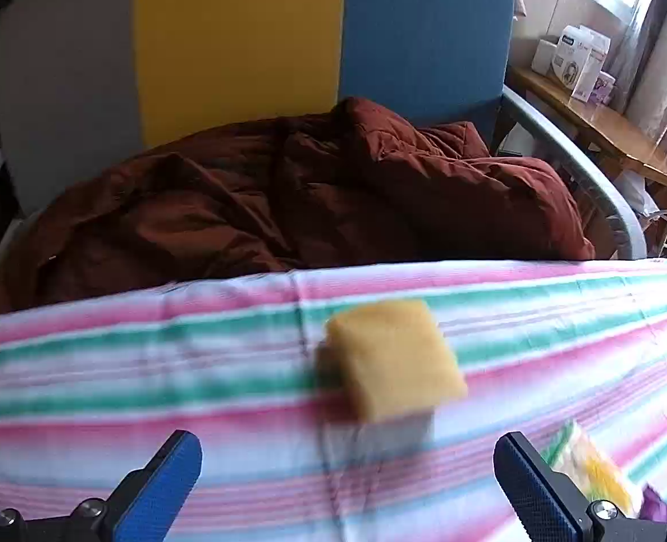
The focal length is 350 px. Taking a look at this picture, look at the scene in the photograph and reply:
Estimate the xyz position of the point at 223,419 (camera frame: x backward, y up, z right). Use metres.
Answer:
(-0.183, -0.083, -0.064)

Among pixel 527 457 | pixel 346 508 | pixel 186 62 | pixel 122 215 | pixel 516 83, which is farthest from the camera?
pixel 516 83

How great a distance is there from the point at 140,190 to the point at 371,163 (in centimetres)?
29.5

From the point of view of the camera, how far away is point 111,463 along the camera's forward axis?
15.5 centimetres

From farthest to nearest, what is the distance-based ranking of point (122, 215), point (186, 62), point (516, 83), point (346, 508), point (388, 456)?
point (516, 83) → point (186, 62) → point (122, 215) → point (388, 456) → point (346, 508)

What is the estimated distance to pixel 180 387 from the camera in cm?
19.3

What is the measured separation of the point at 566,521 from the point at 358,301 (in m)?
0.200

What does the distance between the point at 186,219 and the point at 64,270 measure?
0.179 m

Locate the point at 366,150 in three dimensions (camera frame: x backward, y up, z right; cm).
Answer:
(-45.6, 16.4, 4.3)

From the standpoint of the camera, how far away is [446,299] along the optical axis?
255 millimetres

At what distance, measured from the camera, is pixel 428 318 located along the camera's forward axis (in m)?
0.199

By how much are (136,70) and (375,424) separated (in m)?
0.701

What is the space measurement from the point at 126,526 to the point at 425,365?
0.530ft

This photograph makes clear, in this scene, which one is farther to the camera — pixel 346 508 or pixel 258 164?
pixel 258 164

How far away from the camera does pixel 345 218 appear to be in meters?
0.467

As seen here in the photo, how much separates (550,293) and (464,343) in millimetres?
116

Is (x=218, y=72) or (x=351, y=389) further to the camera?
(x=218, y=72)

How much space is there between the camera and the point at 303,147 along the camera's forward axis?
518 mm

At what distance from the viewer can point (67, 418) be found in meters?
0.168

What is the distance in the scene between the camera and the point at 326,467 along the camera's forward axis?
170mm

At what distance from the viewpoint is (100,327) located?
0.707ft

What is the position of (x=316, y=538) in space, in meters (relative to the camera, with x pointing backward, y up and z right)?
(-0.143, -0.137, -0.010)

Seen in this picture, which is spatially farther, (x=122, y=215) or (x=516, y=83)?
(x=516, y=83)
